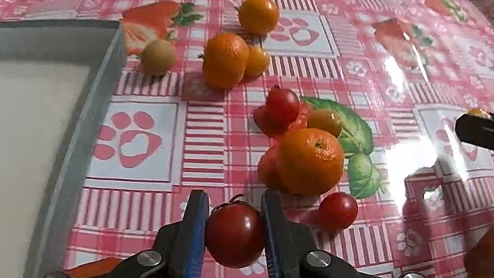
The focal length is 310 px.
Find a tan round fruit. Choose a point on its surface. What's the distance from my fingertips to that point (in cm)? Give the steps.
Where the fingertips would meet: pixel (234, 200), depth: about 13.1 cm
Tan round fruit: pixel (157, 58), depth: about 21.8 cm
Forward = object depth - fingertip depth = 21.8 - 13.1 = 8.7 cm
Right of the fingertips: about -5.6 cm
Down from the fingertips: about -7.8 cm
Total distance = sqrt(forward^2 + right^2 + down^2) = sqrt(8.7^2 + (-5.6)^2 + (-7.8)^2) = 13.0 cm
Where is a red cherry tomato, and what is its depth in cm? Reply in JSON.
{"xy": [236, 228], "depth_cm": 10.2}
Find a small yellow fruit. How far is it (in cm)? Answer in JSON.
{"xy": [258, 61], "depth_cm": 22.9}
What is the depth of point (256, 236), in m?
0.103
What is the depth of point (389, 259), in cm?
15.4
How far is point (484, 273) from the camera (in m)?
0.141
